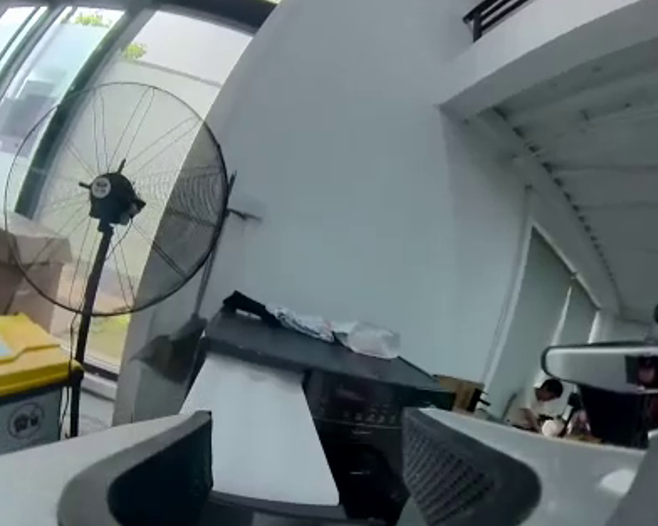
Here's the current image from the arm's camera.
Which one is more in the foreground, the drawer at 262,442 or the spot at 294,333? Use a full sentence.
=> Comparing how far the drawer at 262,442 and the spot at 294,333 are from the camera, the nearer is the drawer at 262,442.
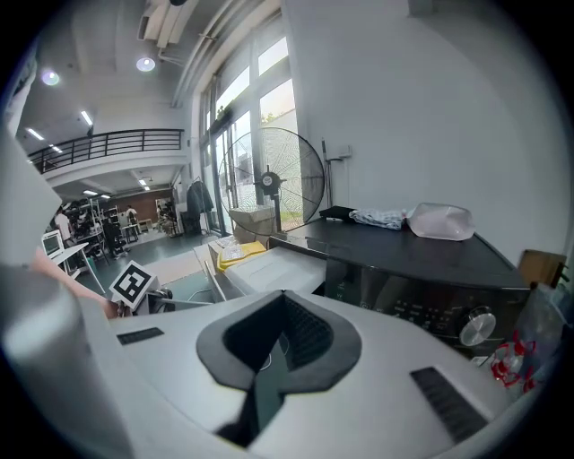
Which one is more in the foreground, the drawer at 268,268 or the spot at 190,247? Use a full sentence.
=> Comparing how far the drawer at 268,268 and the spot at 190,247 are from the camera, the nearer is the drawer at 268,268.
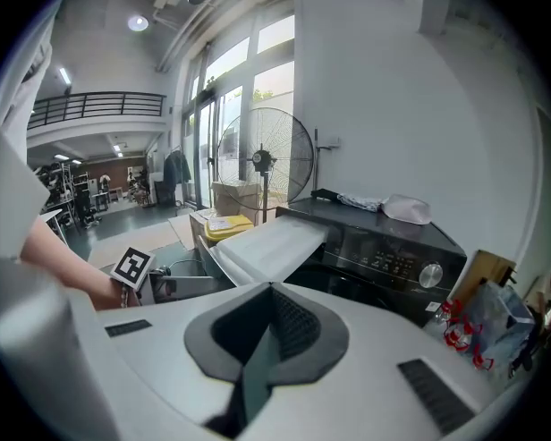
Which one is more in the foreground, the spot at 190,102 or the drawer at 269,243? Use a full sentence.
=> Comparing how far the spot at 190,102 and the drawer at 269,243 are from the camera, the nearer is the drawer at 269,243.
